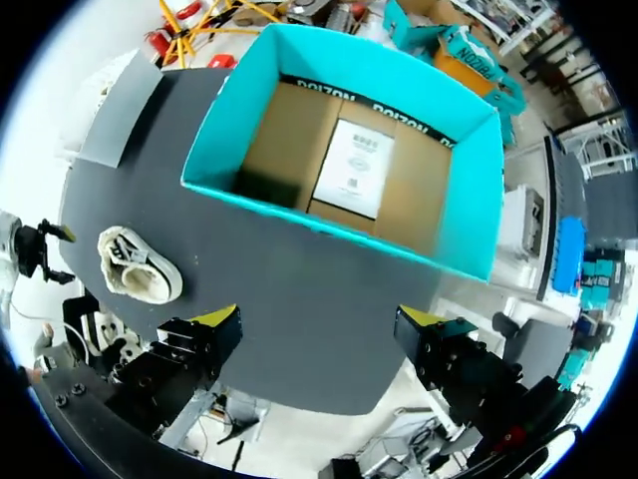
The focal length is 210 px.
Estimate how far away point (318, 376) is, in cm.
35.5
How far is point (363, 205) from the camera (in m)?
0.354
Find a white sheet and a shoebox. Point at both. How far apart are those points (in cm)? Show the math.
White sheet: at (353, 165), depth ≈ 35.3 cm
Shoebox: at (469, 220), depth ≈ 28.1 cm
Offset in the image plane ≈ 20.8 cm
Depth offset = 35.3 − 28.1 = 7.2 cm
Straight-line distance = √(offset in the image plane² + depth offset²) = √(20.8² + 7.2²) = 22.0 cm
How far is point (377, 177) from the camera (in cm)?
35.5
